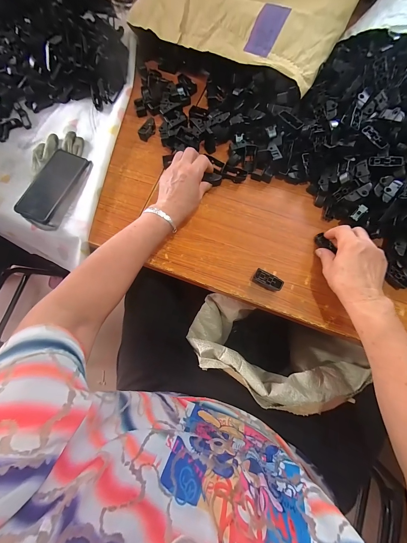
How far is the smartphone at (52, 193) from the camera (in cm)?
47.5
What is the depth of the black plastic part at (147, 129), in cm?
50.7
